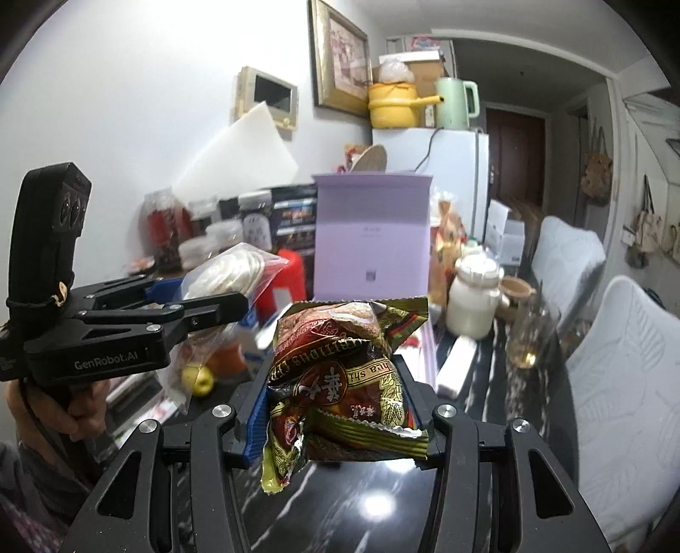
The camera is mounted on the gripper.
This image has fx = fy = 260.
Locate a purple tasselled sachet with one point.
not in frame

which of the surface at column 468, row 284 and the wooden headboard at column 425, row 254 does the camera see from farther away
wooden headboard not found

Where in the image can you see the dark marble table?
column 383, row 511

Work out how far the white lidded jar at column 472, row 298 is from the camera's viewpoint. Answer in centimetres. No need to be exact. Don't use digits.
forty centimetres

